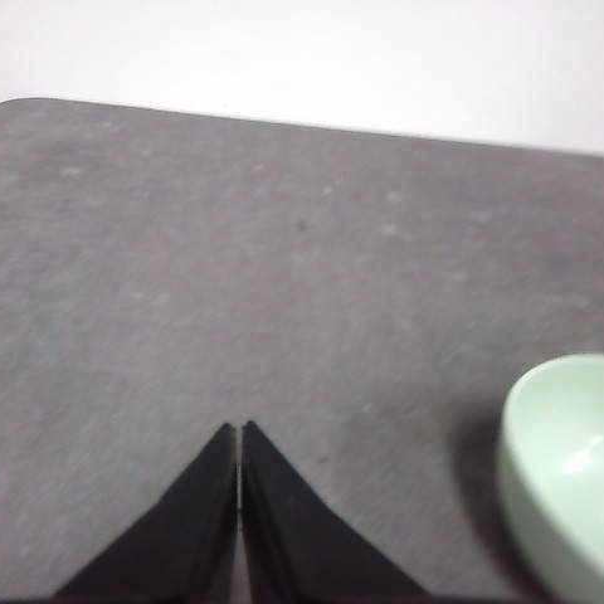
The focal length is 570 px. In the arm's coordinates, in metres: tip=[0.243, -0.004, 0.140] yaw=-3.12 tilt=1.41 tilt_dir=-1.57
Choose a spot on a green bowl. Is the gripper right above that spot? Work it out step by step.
Green bowl: pixel (573, 467)
Going straight down, the gripper lands: below the image
Gap right in the image ≈ 0.163 m
Gap up in the image ≈ 0.099 m
Image right, in the arm's axes = (cos(yaw), sin(yaw)) = (cos(-3.12), sin(-3.12)) = (-1.000, -0.022)
Image up, in the arm's axes = (-sin(yaw), cos(yaw)) = (0.022, -1.000)
Move = gap right × image right + gap up × image up = 0.163 × (-1.000, -0.022) + 0.099 × (0.022, -1.000) = (-0.161, -0.103) m
Target = tip + move = (0.243, -0.004) + (-0.161, -0.103) = (0.082, -0.107) m
Distance to move = √((-0.161)² + (-0.103)²) = 0.191 m
Lined up (within 0.02 m)? 0.191 ≥ 0.02, so no
